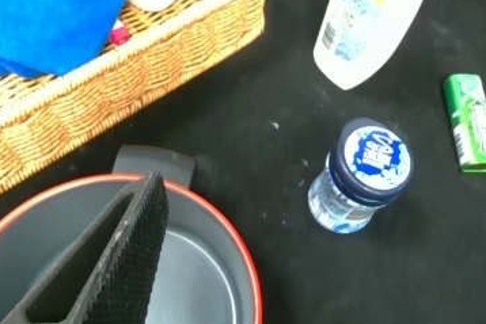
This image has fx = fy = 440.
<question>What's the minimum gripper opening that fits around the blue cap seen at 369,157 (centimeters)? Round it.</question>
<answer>5 cm</answer>
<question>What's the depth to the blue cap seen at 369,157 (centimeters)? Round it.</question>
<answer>25 cm</answer>
